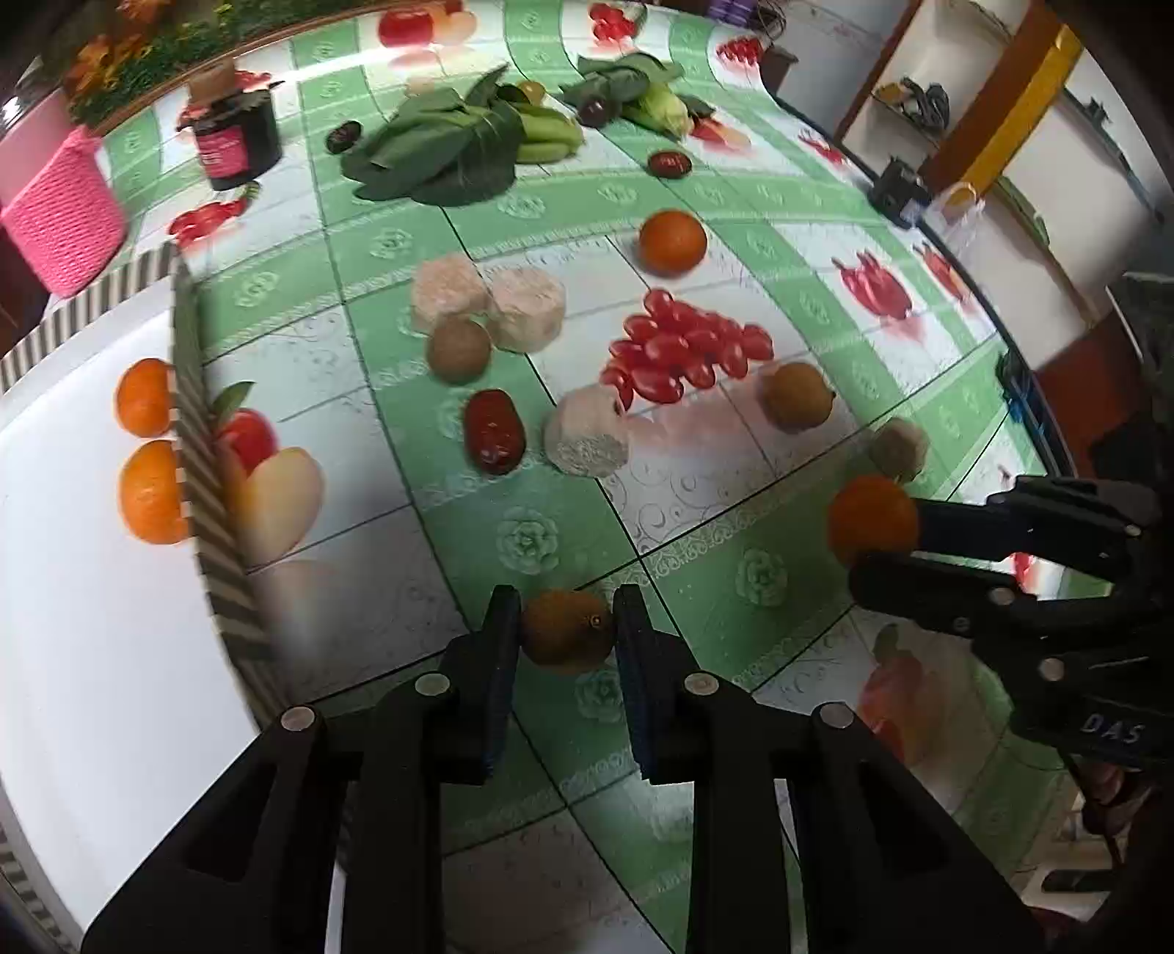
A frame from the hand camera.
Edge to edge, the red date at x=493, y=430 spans 2 centimetres.
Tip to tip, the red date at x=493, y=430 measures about 3 centimetres.
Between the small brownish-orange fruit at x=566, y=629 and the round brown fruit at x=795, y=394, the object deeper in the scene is the round brown fruit.
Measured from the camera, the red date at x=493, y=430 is 14 centimetres away.
